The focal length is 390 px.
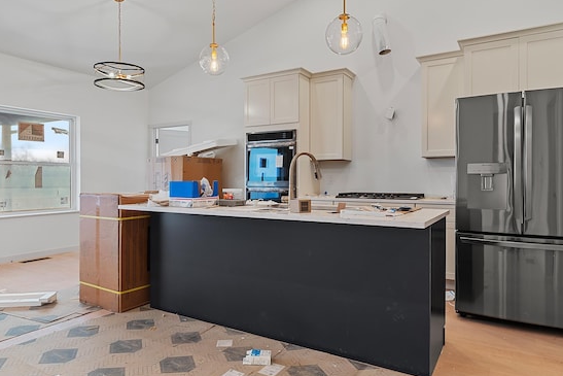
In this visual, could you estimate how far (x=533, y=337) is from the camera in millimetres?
2913

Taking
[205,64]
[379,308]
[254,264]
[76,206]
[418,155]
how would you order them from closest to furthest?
[379,308] < [254,264] < [205,64] < [418,155] < [76,206]

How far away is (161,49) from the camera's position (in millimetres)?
5774

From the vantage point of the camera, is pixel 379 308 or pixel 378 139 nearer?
pixel 379 308

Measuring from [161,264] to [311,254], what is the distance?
1.46 metres

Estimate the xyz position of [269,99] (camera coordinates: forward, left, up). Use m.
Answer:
(5.11, 0.16, 1.17)

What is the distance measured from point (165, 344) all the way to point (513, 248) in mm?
2666

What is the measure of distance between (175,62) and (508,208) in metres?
5.23

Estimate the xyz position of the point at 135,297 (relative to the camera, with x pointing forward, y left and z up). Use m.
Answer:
(3.35, 1.26, -0.94)

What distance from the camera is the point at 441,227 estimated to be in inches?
99.6

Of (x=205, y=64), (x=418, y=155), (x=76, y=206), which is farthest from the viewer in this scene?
(x=76, y=206)

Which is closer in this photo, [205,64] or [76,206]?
[205,64]

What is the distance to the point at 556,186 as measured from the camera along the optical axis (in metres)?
2.92

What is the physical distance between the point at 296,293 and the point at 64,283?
291cm

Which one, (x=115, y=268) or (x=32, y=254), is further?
(x=32, y=254)

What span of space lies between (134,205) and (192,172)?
8.19ft

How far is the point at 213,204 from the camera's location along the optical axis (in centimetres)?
314

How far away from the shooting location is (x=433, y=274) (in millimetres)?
2330

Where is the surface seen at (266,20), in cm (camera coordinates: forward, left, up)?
(574, 23, 250)

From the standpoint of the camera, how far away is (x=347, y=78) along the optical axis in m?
4.95

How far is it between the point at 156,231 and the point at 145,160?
13.1 ft

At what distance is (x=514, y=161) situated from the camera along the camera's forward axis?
3.04 m

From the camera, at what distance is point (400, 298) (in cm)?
226
